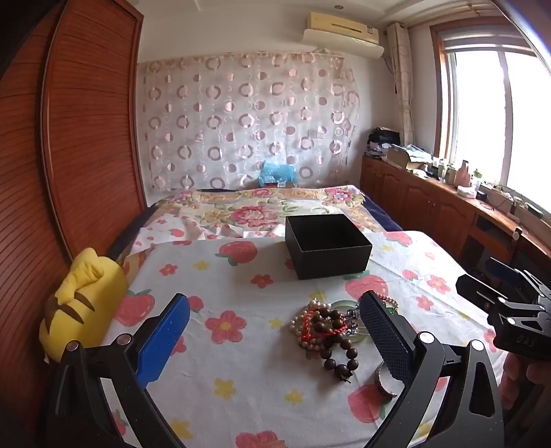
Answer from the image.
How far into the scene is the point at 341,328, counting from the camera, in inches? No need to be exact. Depth: 9 inches.
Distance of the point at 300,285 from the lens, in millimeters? 331 millimeters.
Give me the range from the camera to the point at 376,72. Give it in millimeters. Close to 1683 millimeters.
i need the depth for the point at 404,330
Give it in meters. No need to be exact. 0.07 meters, roughly.
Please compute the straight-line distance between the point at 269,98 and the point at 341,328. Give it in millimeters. approx 2143 millimeters
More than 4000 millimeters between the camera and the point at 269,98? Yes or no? no
